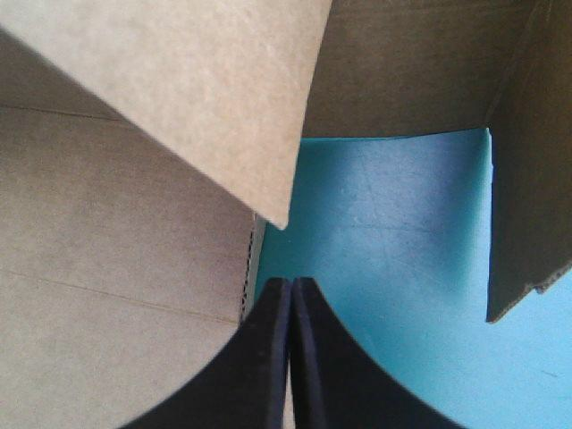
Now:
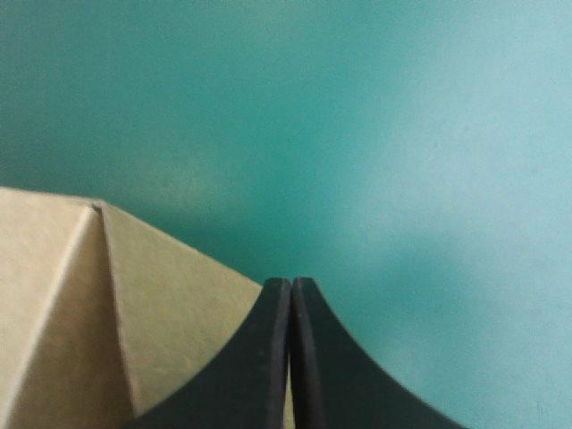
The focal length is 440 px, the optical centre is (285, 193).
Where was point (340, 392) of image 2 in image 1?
on the gripper
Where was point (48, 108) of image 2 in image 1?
out of view
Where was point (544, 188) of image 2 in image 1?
out of view
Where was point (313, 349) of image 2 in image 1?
on the gripper
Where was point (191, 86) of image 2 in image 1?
out of view
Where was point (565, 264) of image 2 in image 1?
out of view
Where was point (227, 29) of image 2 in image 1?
out of view
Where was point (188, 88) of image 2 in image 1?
out of view
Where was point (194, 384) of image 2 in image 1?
on the gripper
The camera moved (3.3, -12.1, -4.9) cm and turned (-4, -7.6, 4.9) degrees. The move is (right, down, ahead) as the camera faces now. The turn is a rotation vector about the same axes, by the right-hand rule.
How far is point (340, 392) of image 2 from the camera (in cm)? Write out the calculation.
Same point in image 1: it moves with the camera, so can't triangulate
Depth ≈ 6.9 cm
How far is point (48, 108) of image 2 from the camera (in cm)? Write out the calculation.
Same point in image 1: out of view, so can't triangulate
Depth ≈ 36.0 cm
